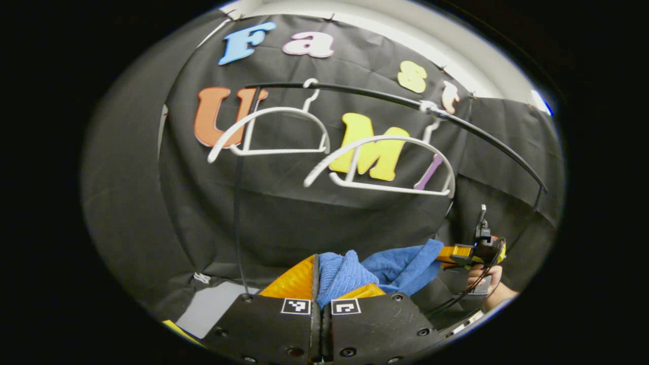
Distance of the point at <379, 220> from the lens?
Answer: 31.7 inches
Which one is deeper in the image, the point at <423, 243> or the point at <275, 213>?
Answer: the point at <423, 243>
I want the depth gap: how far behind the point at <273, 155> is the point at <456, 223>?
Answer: 7.4 inches
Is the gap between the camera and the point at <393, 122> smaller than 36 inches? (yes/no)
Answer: yes
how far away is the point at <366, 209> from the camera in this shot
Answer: 30.1 inches
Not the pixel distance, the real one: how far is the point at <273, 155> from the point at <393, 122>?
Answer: 21.1 inches
